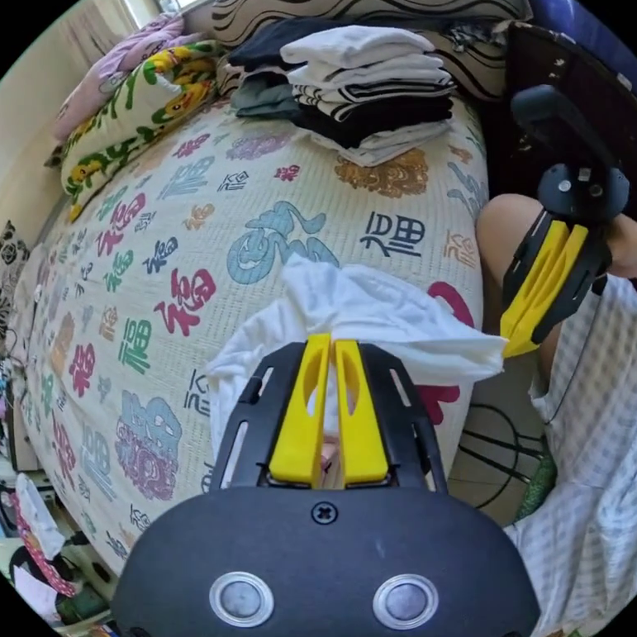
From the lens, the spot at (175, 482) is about 385mm away.
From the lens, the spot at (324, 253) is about 472mm away.
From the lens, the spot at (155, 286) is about 536mm away.
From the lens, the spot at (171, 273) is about 535mm away.
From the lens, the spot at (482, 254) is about 455mm away.
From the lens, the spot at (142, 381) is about 468mm away.
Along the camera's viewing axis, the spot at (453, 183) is 485mm out.
